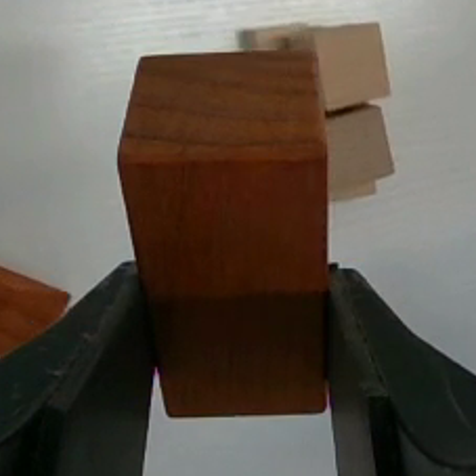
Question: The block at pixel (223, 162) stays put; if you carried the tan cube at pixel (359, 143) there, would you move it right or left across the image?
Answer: Left

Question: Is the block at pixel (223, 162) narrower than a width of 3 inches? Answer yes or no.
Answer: Yes

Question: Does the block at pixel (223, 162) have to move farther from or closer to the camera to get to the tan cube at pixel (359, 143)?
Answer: Farther

